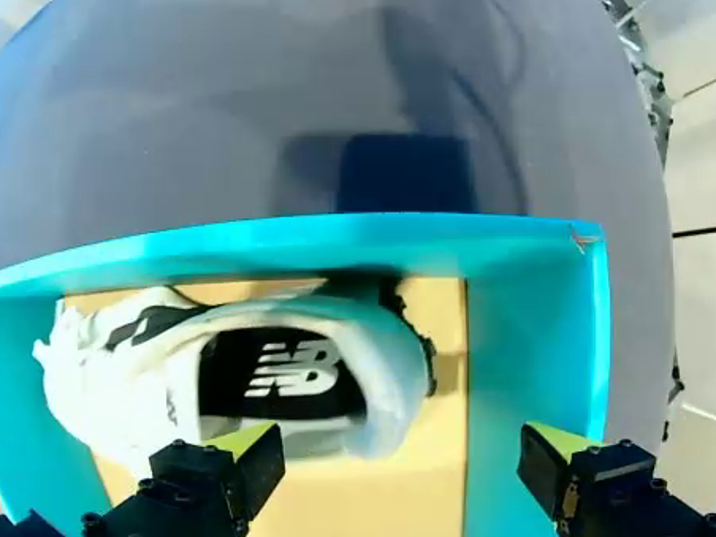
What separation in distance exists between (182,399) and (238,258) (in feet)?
0.202

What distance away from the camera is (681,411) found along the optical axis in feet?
2.664

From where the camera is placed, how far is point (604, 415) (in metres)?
0.081

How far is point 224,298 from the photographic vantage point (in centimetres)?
22.1

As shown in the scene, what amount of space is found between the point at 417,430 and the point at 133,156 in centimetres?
32.3

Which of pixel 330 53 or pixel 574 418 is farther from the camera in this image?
pixel 330 53

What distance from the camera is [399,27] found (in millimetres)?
238

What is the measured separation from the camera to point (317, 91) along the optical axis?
0.235 m

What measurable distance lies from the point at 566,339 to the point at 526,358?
36 mm

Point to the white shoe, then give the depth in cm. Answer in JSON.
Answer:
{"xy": [241, 371], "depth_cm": 17.4}

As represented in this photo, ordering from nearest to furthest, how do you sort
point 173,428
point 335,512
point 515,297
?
point 173,428 → point 515,297 → point 335,512

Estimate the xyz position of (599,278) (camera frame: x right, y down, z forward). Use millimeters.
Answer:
(73, 1, 83)

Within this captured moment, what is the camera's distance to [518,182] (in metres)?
0.229

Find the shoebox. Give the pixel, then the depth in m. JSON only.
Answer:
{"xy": [534, 327], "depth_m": 0.124}

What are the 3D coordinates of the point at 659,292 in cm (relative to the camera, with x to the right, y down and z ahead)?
(28.3, 1.5, 22.2)

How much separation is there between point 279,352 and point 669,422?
165.6 centimetres

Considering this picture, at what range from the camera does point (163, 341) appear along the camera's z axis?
12.4 centimetres

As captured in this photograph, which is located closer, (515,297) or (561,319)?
(561,319)

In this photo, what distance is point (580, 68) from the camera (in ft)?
0.775
